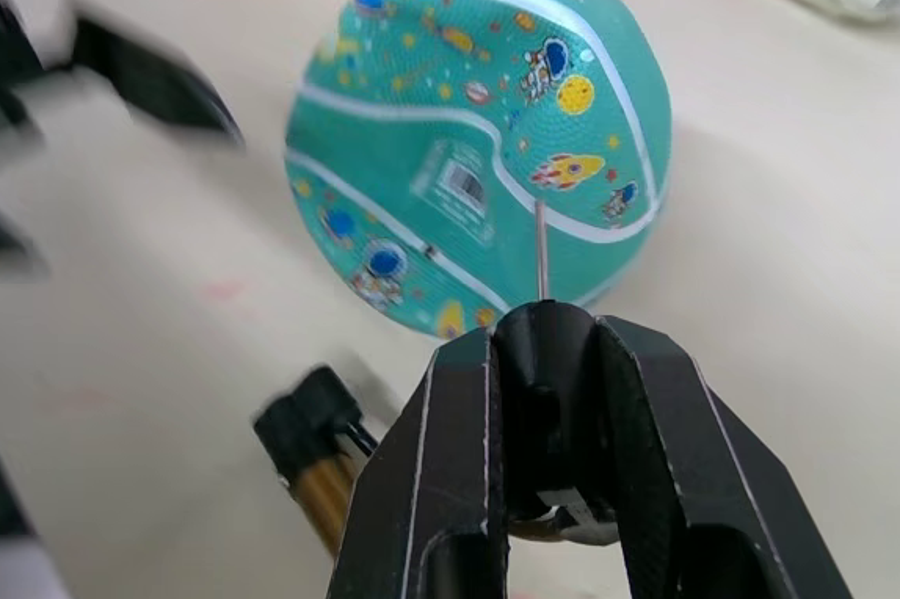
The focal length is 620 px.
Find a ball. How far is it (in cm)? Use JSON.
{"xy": [486, 138], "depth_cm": 25.3}
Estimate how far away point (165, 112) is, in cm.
23.6
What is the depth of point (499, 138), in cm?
25.2
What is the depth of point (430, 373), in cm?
7.9
